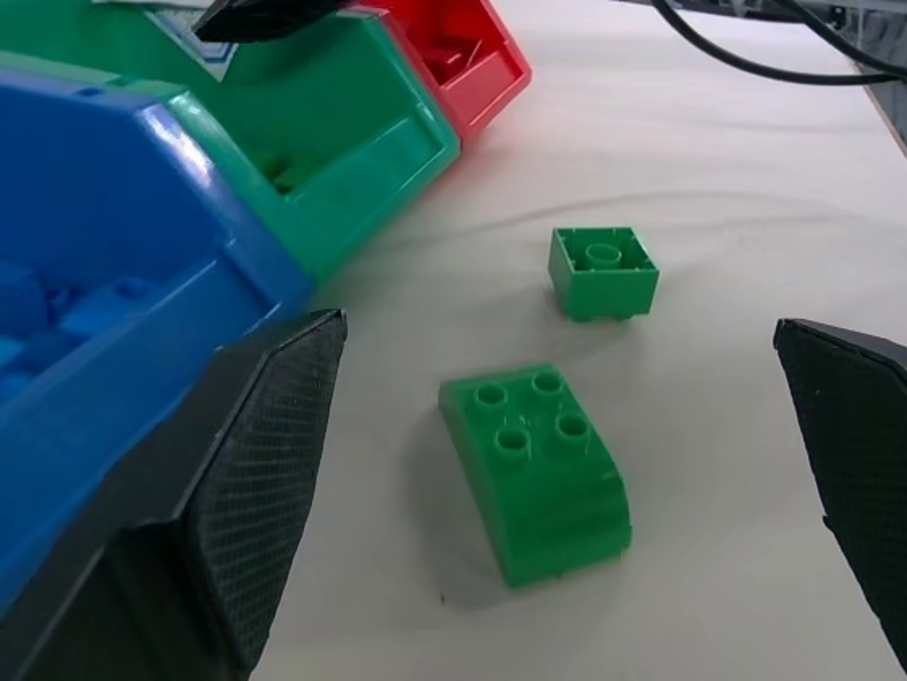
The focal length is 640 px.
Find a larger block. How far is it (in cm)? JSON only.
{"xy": [532, 471], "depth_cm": 13.9}
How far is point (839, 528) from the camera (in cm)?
8.2
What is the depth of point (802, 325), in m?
0.098
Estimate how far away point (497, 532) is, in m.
0.137
